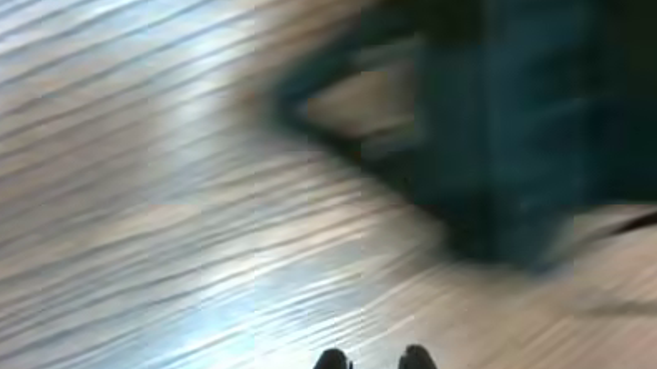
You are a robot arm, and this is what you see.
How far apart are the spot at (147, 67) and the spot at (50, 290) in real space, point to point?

Approx. 10.1 cm.

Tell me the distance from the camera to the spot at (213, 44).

Approx. 23.6 cm.

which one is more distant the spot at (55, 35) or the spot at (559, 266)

The spot at (559, 266).

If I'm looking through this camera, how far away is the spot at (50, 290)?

Approx. 23.0 cm.

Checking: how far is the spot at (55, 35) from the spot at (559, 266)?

Approx. 30.1 cm.

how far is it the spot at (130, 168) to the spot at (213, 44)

Approx. 6.4 cm.

